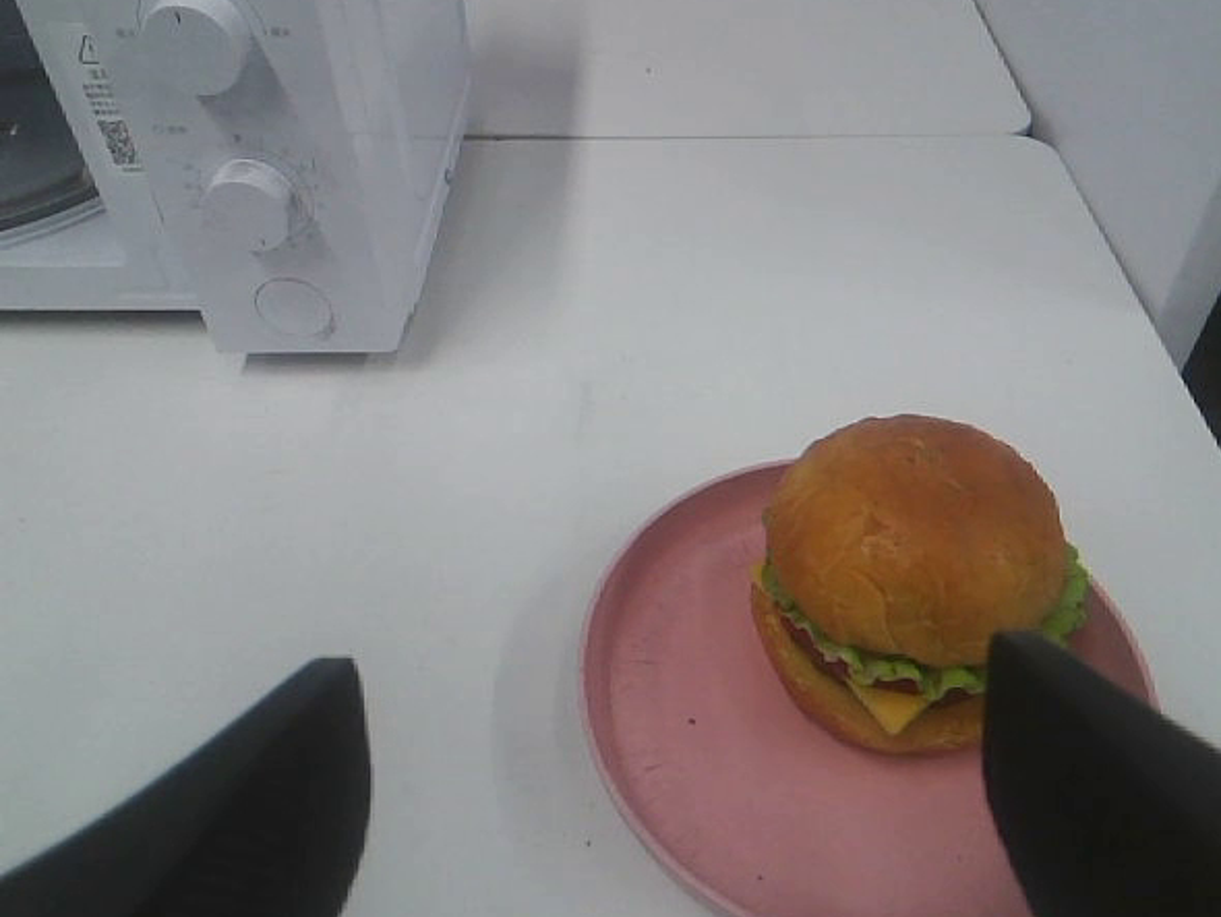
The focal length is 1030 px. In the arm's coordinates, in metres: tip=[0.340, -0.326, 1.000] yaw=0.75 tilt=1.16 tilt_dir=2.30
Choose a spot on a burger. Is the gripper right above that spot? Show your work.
Burger: at (915, 582)
Where the gripper would land: below the image
Gap right in the image ≈ 0.089 m
Gap up in the image ≈ 0.150 m
Image right, in the arm's axes = (cos(yaw), sin(yaw)) = (cos(0.75), sin(0.75)) = (0.732, 0.682)
Image up, in the arm's axes = (-sin(yaw), cos(yaw)) = (-0.682, 0.732)
Move = gap right × image right + gap up × image up = 0.089 × (0.732, 0.682) + 0.150 × (-0.682, 0.732) = (-0.037, 0.170) m
New position = tip + move = (0.340, -0.326) + (-0.037, 0.170) = (0.303, -0.156) m
Distance to move = √((-0.037)² + 0.170²) = 0.174 m
Lined up (within 0.02 m)? 0.174 ≥ 0.02, so no
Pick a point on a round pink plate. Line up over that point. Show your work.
Round pink plate: at (704, 754)
Where the gripper would land: below the image
Gap right in the image ≈ 0.030 m
Gap up in the image ≈ 0.138 m
Image right, in the arm's axes = (cos(yaw), sin(yaw)) = (cos(0.75), sin(0.75)) = (0.732, 0.682)
Image up, in the arm's axes = (-sin(yaw), cos(yaw)) = (-0.682, 0.732)
Move = gap right × image right + gap up × image up = 0.030 × (0.732, 0.682) + 0.138 × (-0.682, 0.732) = (-0.072, 0.121) m
New position = tip + move = (0.340, -0.326) + (-0.072, 0.121) = (0.268, -0.205) m
Distance to move = √((-0.072)² + 0.121²) = 0.141 m
Lined up to begin with (within 0.02 m)? 0.141 ≥ 0.02, so no
